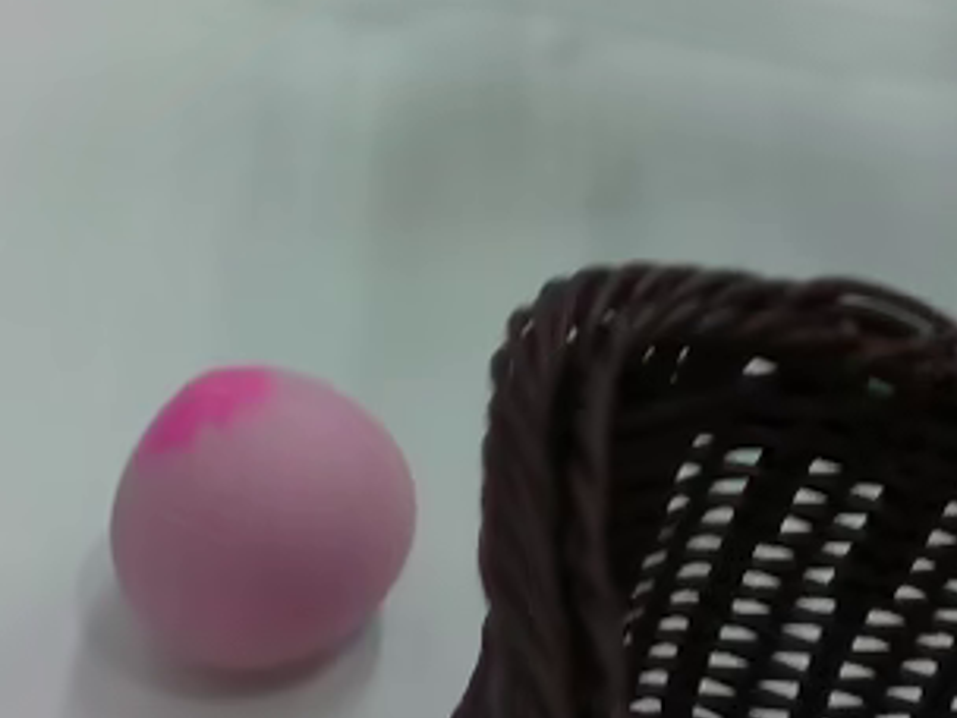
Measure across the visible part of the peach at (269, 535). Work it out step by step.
Actual size ≈ 6.2 cm
Opposite edges: (135, 451), (380, 605)
Size in pixels = √((380 - 135)² + (605 - 451)²) = 289 px
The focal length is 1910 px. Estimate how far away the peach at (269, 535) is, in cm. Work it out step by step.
Depth = focal length · actual size / size in pixels = 1910 · 6.2 / 289 = 41.0 cm
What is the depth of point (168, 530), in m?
0.392
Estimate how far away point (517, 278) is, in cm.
52.3
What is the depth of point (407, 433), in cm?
48.0
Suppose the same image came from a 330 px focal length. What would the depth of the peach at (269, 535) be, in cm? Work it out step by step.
Depth = focal length · actual size / size in pixels = 330 · 6.2 / 289 = 7.1 cm
